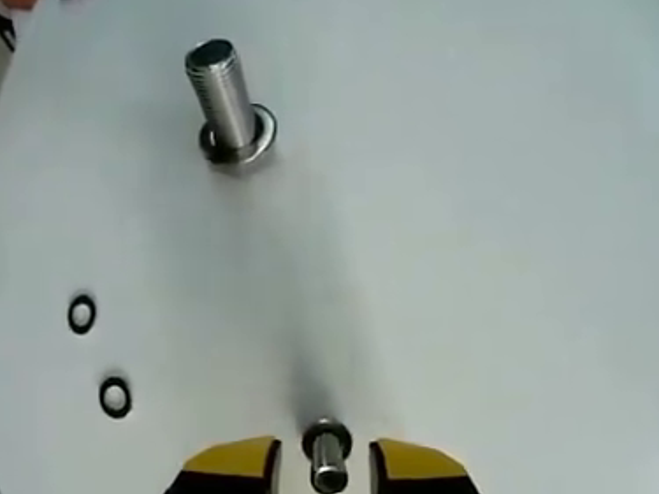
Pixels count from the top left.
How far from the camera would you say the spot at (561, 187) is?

6.9 inches

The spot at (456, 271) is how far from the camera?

6.2 inches

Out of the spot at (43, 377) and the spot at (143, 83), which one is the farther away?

the spot at (143, 83)

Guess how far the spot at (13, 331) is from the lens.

5.7 inches

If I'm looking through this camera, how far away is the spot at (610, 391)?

5.4 inches

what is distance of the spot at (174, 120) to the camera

7.4 inches

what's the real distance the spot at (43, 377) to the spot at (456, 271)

8.1 inches

